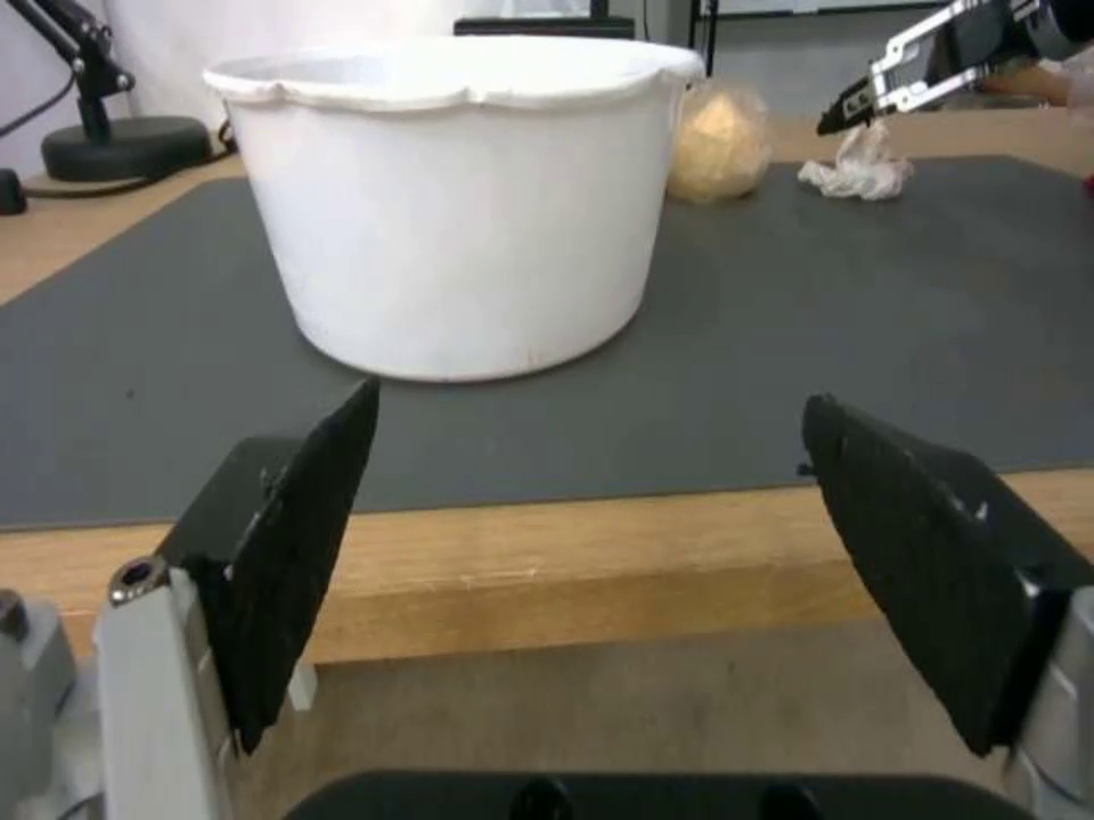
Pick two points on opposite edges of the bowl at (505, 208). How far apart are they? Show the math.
Physical size ≈ 17.7 cm
Endpoints: (250, 181), (659, 225)
Apparent size = sqrt((659 - 250)^2 + (225 - 181)^2) = 411 px
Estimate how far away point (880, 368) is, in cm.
24.6
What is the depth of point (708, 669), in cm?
107.5
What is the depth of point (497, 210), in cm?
19.9
